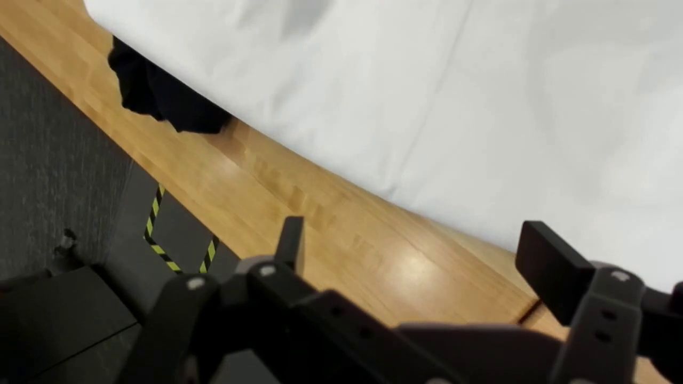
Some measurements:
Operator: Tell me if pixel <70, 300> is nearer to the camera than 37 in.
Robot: No.
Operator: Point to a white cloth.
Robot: <426, 106>
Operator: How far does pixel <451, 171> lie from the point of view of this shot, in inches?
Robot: 12 in.
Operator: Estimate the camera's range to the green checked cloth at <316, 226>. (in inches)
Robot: No green checked cloth in this image.
